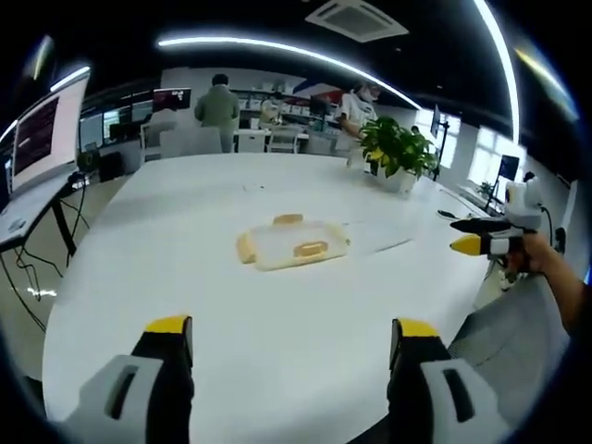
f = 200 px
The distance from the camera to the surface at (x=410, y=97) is 3.90 metres.
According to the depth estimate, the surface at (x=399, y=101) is 4.62 metres from the camera.
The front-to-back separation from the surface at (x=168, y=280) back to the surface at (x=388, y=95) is 4.36 metres.
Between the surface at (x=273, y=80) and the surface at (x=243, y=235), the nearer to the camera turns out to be the surface at (x=243, y=235).
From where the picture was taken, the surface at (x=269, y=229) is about 0.37 metres away.
